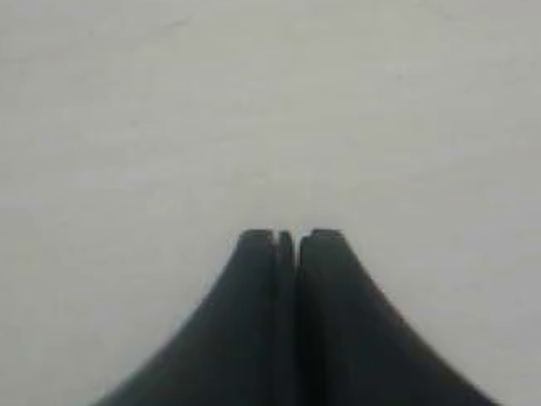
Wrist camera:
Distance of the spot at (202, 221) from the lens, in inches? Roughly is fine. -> 16 in
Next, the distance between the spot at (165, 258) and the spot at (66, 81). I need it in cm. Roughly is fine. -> 18 cm
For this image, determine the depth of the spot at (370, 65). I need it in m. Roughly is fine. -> 0.49 m
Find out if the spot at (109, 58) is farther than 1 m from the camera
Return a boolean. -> false
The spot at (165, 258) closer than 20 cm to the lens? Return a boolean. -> false
